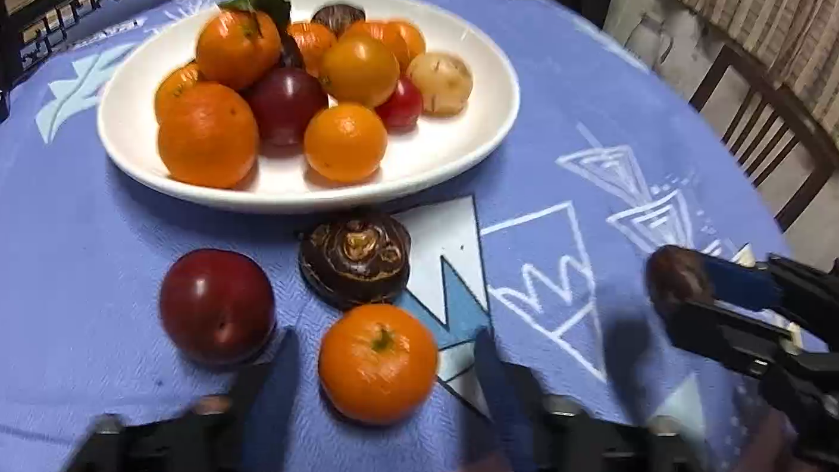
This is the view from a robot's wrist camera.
Tell me if the orange is wider than 50 mm.
No.
Can you tell me whether the white plate or the red plum is closer to the camera?
red plum
farther from camera: the dark mangosteen or the orange?
dark mangosteen
